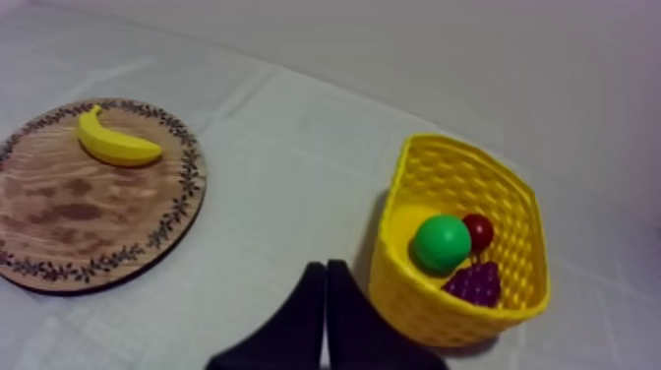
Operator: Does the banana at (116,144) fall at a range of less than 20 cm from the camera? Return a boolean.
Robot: false
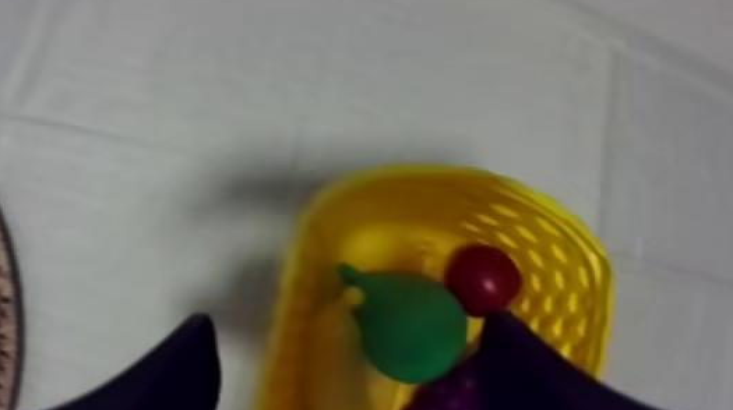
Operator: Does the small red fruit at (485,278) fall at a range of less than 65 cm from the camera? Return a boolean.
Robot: true
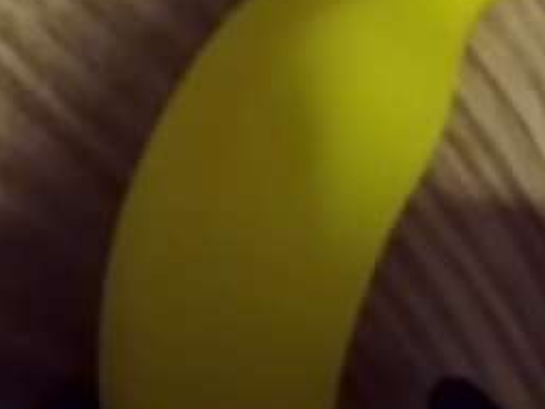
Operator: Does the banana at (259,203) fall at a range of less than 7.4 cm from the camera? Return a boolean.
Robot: false
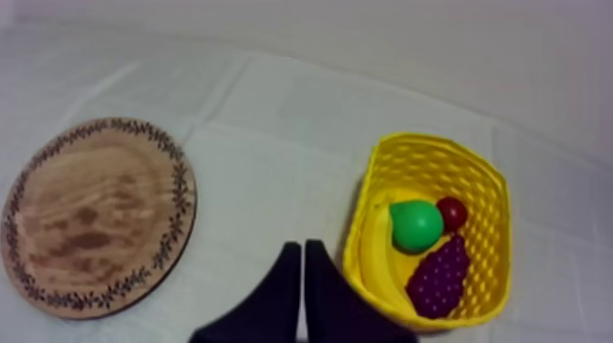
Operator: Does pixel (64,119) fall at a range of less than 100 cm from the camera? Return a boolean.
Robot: true
